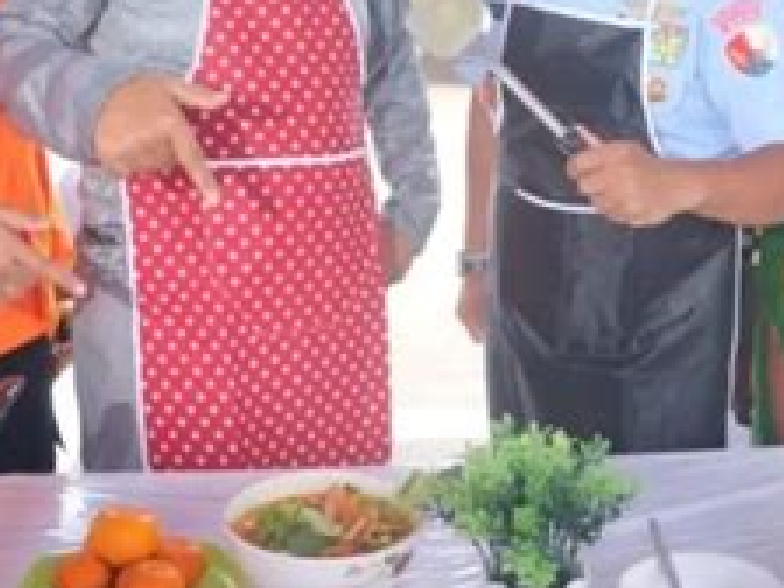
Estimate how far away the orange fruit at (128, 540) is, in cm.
116.1
